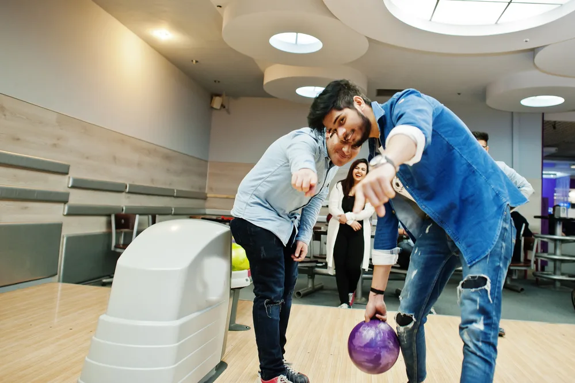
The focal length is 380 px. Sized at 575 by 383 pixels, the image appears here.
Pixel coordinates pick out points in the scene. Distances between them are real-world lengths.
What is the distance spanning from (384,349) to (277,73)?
5.15 meters

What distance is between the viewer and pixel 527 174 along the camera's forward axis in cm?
749

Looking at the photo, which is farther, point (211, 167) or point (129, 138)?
point (211, 167)

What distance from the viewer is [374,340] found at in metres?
1.41

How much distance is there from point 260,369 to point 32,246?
3.22 metres

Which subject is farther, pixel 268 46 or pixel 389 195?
pixel 268 46

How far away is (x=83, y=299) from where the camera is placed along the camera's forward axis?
10.4 ft

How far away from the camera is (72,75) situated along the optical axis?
4262 mm

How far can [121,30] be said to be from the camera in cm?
511

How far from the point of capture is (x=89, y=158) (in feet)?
15.1

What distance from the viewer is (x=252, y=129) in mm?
8156

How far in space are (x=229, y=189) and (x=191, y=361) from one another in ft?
22.1

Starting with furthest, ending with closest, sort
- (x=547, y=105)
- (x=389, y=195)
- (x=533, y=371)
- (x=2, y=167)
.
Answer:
(x=547, y=105) → (x=2, y=167) → (x=533, y=371) → (x=389, y=195)

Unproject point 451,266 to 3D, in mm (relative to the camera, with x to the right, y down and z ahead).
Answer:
(612, 281, 1403)

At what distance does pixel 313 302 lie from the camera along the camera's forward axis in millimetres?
4137

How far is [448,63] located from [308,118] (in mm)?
4993

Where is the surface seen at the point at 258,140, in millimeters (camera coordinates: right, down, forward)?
(-621, -1092, 8117)

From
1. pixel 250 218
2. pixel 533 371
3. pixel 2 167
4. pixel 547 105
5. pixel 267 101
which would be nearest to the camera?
pixel 250 218

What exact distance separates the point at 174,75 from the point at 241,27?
260 centimetres

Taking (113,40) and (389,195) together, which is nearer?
(389,195)

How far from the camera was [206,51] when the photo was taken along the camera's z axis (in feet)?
19.3

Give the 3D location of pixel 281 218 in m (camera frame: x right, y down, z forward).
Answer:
(-0.03, 0.12, 1.68)

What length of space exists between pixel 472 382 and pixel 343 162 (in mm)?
842
